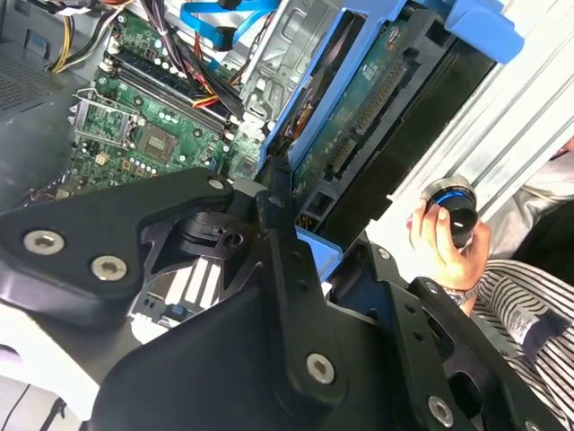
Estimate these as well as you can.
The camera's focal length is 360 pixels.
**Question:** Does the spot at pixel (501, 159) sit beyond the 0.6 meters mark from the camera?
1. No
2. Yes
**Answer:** 1

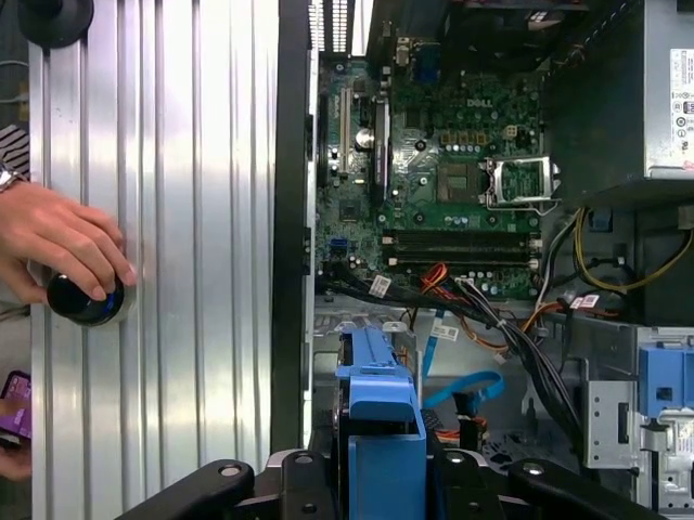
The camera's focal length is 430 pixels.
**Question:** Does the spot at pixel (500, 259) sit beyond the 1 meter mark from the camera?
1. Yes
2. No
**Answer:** 2

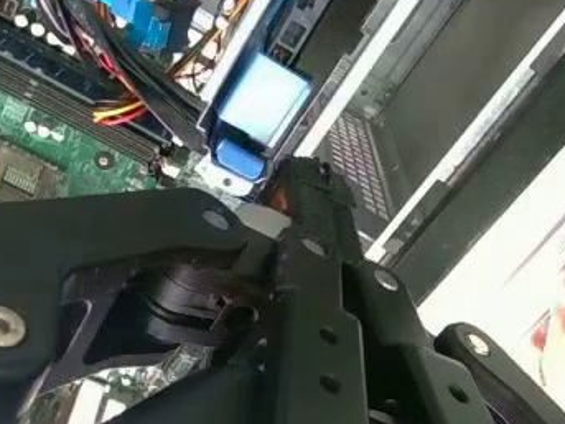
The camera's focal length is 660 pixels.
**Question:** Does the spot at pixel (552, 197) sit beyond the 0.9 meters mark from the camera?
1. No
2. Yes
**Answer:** 1

